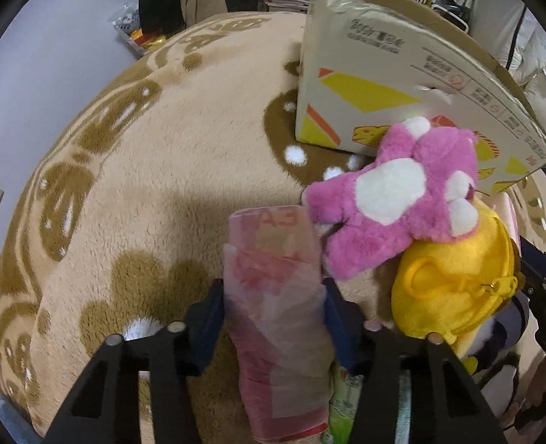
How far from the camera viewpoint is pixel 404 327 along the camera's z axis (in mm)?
93

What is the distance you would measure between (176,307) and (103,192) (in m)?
0.109

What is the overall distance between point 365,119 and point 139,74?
11.26 inches

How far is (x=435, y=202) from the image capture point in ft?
0.297

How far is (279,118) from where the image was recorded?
166 mm

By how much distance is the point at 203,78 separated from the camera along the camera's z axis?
0.181 m

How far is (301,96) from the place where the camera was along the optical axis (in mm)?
118

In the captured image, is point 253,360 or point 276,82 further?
point 276,82

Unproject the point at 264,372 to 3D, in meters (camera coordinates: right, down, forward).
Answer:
(-0.004, 0.075, 0.092)

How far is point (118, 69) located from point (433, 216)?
4.147 ft

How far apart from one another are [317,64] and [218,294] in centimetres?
12.5

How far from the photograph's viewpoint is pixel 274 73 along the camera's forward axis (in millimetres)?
187

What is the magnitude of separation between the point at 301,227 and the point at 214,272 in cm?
5.7

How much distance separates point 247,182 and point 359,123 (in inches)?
3.30

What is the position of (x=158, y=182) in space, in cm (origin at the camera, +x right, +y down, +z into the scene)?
(-8.2, -2.9, 14.2)

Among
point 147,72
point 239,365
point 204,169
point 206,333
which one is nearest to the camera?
point 206,333

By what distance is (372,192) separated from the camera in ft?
0.365

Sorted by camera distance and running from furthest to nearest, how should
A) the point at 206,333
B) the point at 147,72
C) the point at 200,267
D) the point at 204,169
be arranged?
1. the point at 147,72
2. the point at 204,169
3. the point at 200,267
4. the point at 206,333

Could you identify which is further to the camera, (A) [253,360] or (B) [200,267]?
(B) [200,267]

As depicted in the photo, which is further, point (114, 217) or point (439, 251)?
point (114, 217)

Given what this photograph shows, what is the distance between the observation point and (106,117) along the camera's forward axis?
0.539 feet

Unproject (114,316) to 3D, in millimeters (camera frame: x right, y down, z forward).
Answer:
(-101, 59, 105)

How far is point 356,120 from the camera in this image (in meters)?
0.125
